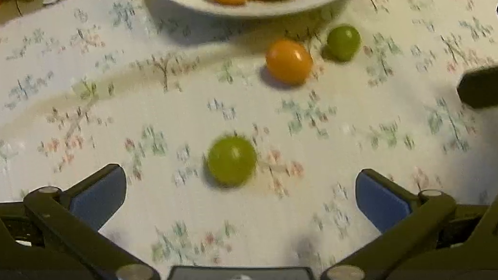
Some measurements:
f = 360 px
> Would a gripper nudging the floral cloth at x=114, y=73 straight to the image's closest side edge push it right or left?
left
> Would a line sliding down from the top of the photo reach the green fruit at x=231, y=160 before the orange fruit at x=288, y=60?
no
